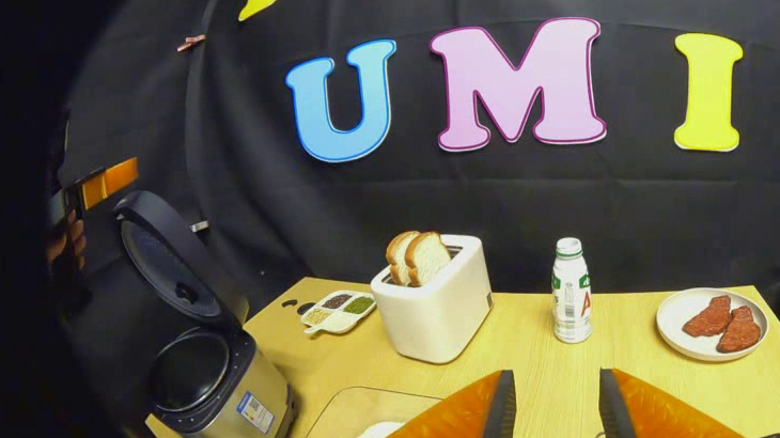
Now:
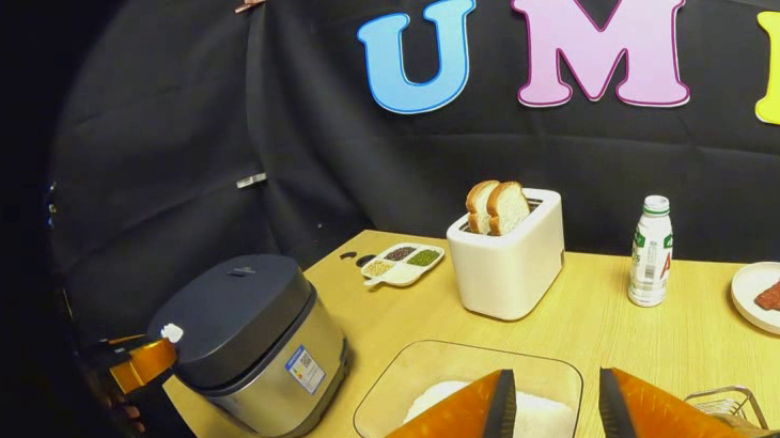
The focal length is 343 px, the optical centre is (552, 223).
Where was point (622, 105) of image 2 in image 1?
[539, 144]
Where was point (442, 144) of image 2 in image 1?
[370, 191]
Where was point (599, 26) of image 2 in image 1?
[515, 64]
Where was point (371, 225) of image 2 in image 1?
[309, 273]
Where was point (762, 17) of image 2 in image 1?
[680, 40]
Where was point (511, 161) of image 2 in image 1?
[435, 206]
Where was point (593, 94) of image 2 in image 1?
[511, 135]
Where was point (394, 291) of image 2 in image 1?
[333, 338]
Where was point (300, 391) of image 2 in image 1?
[255, 431]
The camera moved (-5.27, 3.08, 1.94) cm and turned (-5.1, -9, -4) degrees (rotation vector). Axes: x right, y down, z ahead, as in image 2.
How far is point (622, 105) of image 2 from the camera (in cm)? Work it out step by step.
Match in image 1: (539, 144)
Lens distortion: too large to triangulate
Depth ~ 71.7 cm
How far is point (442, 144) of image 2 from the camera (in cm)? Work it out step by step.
Match in image 1: (370, 191)
Lens distortion: too large to triangulate
Depth ~ 82.6 cm
